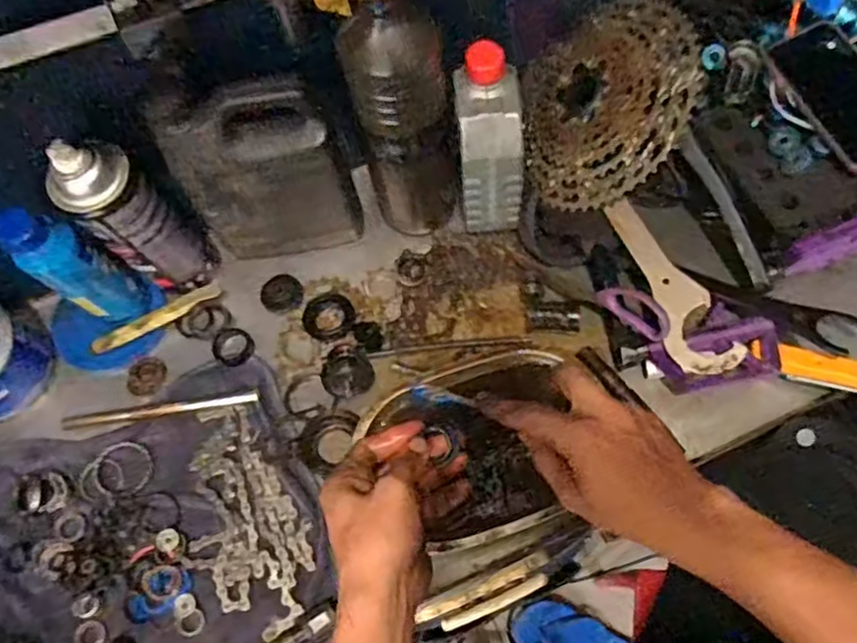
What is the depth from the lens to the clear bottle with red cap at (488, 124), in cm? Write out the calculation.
Edge pixels: (483, 39), (497, 232)
True size across the view: about 17.1 cm
Apparent size = sqrt((497 - 483)^2 + (232 - 39)^2) = 194 px
Focal length: about 690 px
Depth = focal length * true size / apparent size = 690 * 17.1 / 194 = 60.8 cm
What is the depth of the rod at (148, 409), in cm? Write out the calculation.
Edge pixels: (62, 425), (258, 397)
True size across the view: about 18.4 cm
Apparent size = sqrt((258 - 62)^2 + (425 - 397)^2) = 198 px
Depth = focal length * true size / apparent size = 690 * 18.4 / 198 = 64.1 cm
